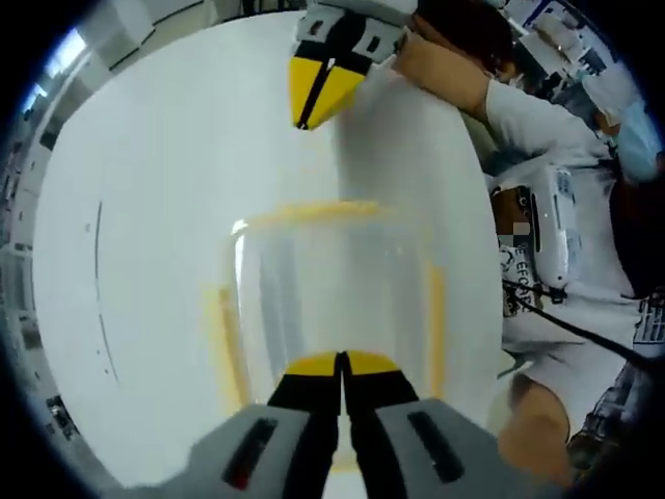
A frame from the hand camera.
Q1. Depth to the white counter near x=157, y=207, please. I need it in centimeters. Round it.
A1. about 20 cm

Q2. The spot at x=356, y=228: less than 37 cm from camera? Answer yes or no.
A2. yes

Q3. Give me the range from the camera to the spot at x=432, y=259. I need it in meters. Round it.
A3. about 0.22 m

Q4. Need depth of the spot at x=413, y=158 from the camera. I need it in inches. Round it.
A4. about 9 in

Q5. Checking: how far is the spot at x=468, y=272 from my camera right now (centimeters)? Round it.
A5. about 23 cm

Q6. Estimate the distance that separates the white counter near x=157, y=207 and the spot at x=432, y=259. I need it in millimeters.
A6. about 328 mm

